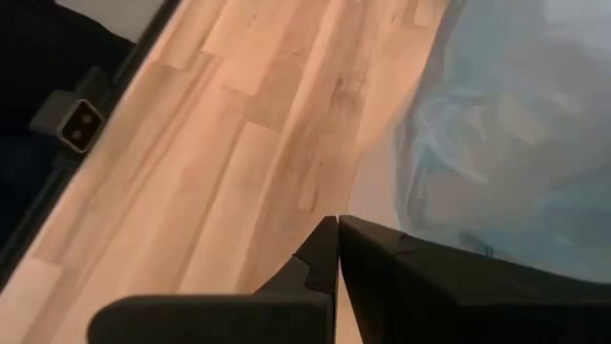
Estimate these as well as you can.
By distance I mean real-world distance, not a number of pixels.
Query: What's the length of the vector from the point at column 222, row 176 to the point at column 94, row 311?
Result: Looks like 6.7 inches.
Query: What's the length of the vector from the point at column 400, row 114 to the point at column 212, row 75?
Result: Looks like 9.7 inches.
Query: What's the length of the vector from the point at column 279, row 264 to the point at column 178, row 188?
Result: Looks like 5.3 inches.
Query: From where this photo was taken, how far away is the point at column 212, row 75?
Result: Its depth is about 15.0 inches.
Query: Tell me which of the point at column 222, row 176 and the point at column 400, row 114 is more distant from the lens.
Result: My answer is the point at column 400, row 114.
